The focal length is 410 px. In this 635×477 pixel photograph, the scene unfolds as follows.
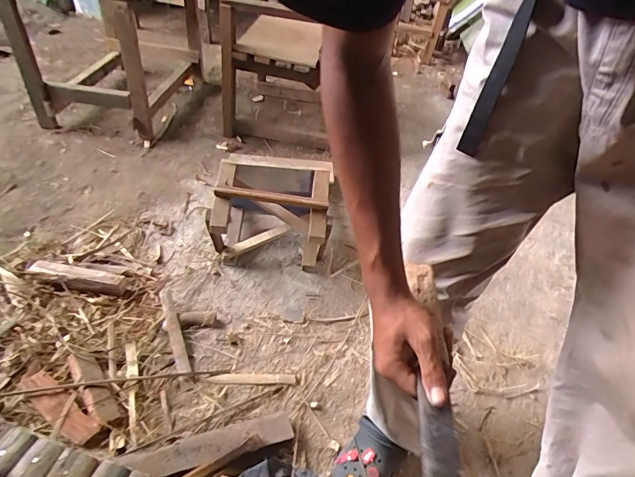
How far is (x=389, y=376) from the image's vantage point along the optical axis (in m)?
0.413

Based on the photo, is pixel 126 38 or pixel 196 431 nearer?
pixel 196 431

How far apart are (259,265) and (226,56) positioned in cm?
81.5

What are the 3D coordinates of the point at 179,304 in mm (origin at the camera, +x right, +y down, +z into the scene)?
(-363, 174, 1073)

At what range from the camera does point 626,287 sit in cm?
45.9

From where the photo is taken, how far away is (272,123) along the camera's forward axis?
6.072ft

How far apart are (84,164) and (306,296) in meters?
1.021

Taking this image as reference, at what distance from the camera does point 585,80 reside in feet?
1.277

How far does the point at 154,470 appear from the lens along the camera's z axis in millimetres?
723

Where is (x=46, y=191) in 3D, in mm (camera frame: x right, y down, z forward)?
(-934, -163, 1405)

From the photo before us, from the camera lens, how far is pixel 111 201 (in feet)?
4.517

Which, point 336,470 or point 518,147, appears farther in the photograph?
point 336,470

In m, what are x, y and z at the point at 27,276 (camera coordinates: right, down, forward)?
(-0.770, 0.101, 1.082)

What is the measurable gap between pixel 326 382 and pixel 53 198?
111.6 centimetres

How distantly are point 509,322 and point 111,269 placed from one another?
3.655ft

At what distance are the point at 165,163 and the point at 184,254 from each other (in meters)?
0.509

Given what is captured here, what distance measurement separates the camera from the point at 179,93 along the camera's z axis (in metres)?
2.011

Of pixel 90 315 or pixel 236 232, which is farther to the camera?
pixel 236 232

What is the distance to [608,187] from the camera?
1.475 feet

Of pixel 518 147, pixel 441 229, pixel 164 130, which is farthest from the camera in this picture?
pixel 164 130

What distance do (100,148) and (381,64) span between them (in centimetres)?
150.9

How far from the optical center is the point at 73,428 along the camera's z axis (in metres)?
0.788

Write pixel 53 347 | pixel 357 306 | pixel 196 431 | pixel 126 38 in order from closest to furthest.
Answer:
pixel 196 431 < pixel 53 347 < pixel 357 306 < pixel 126 38
